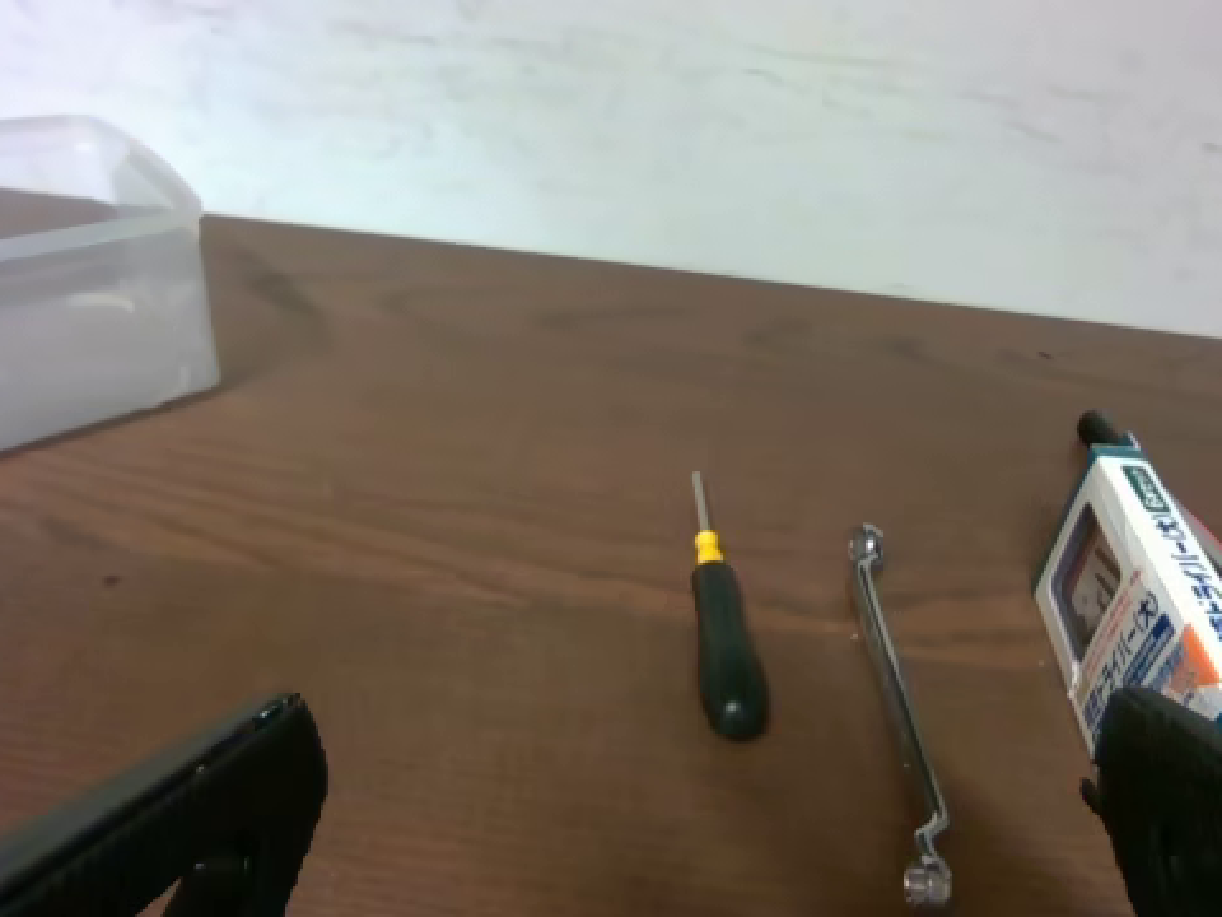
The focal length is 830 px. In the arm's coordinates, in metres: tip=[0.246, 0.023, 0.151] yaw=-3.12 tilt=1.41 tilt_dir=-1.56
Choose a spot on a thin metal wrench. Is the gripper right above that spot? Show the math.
Thin metal wrench: pixel (930, 877)
Going straight down, the gripper lands: below the picture
Gap right in the picture ~ 0.083 m
Gap up in the picture ~ 0.078 m
Picture right, in the arm's axes = (cos(yaw), sin(yaw)) = (cos(-3.12), sin(-3.12)) = (-1.000, -0.022)
Picture up, in the arm's axes = (-sin(yaw), cos(yaw)) = (0.022, -1.000)
Move = gap right * picture right + gap up * picture up = 0.083 * (-1.000, -0.022) + 0.078 * (0.022, -1.000) = (-0.081, -0.080) m
Goal = tip + move = (0.246, 0.023) + (-0.081, -0.080) = (0.165, -0.057) m
Distance to move = sqrt((-0.081)**2 + (-0.080)**2) = 0.114 m
Lined up (within 0.02 m)? 0.114 >= 0.02, so no
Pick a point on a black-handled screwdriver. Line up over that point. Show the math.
Black-handled screwdriver: pixel (731, 666)
Going straight down, the gripper lands: below the picture
Gap right in the picture ~ 0.022 m
Gap up in the picture ~ 0.144 m
Picture right, in the arm's axes = (cos(yaw), sin(yaw)) = (cos(-3.12), sin(-3.12)) = (-1.000, -0.022)
Picture up, in the arm's axes = (-sin(yaw), cos(yaw)) = (0.022, -1.000)
Move = gap right * picture right + gap up * picture up = 0.022 * (-1.000, -0.022) + 0.144 * (0.022, -1.000) = (-0.019, -0.144) m
Goal = tip + move = (0.246, 0.023) + (-0.019, -0.144) = (0.227, -0.121) m
Distance to move = sqrt((-0.019)**2 + (-0.144)**2) = 0.145 m
Lined up already (within 0.02 m)? 0.145 >= 0.02, so no
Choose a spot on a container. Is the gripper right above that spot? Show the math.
Container: pixel (47, 294)
Going straight down, the gripper lands: below the picture
Gap right in the picture ~ -0.272 m
Gap up in the picture ~ 0.264 m
Picture right, in the arm's axes = (cos(yaw), sin(yaw)) = (cos(-3.12), sin(-3.12)) = (-1.000, -0.022)
Picture up, in the arm's axes = (-sin(yaw), cos(yaw)) = (0.022, -1.000)
Move = gap right * picture right + gap up * picture up = -0.272 * (-1.000, -0.022) + 0.264 * (0.022, -1.000) = (0.278, -0.258) m
Goal = tip + move = (0.246, 0.023) + (0.278, -0.258) = (0.524, -0.235) m
Distance to move = sqrt(0.278**2 + (-0.258)**2) = 0.379 m
Lined up (within 0.02 m)? 0.379 >= 0.02, so no
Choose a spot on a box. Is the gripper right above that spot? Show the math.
Box: pixel (1149, 627)
Going straight down, the gripper lands: below the picture
Gap right in the picture ~ 0.154 m
Gap up in the picture ~ 0.133 m
Picture right, in the arm's axes = (cos(yaw), sin(yaw)) = (cos(-3.12), sin(-3.12)) = (-1.000, -0.022)
Picture up, in the arm's axes = (-sin(yaw), cos(yaw)) = (0.022, -1.000)
Move = gap right * picture right + gap up * picture up = 0.154 * (-1.000, -0.022) + 0.133 * (0.022, -1.000) = (-0.151, -0.136) m
Goal = tip + move = (0.246, 0.023) + (-0.151, -0.136) = (0.095, -0.113) m
Distance to move = sqrt((-0.151)**2 + (-0.136)**2) = 0.203 m
Lined up (within 0.02 m)? 0.203 >= 0.02, so no
